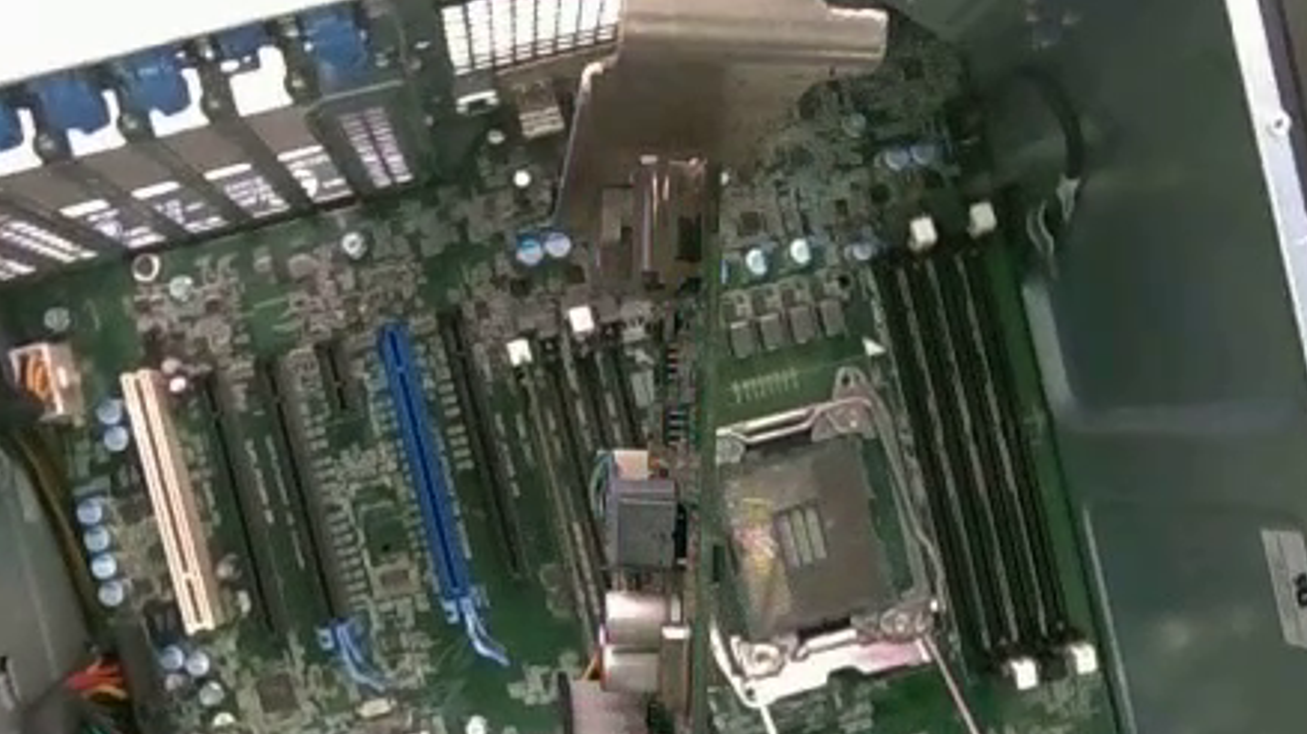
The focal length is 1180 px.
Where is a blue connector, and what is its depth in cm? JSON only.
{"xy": [461, 601], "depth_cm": 37.6}
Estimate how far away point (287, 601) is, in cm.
38.7
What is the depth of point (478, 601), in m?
0.387
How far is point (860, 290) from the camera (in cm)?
39.1
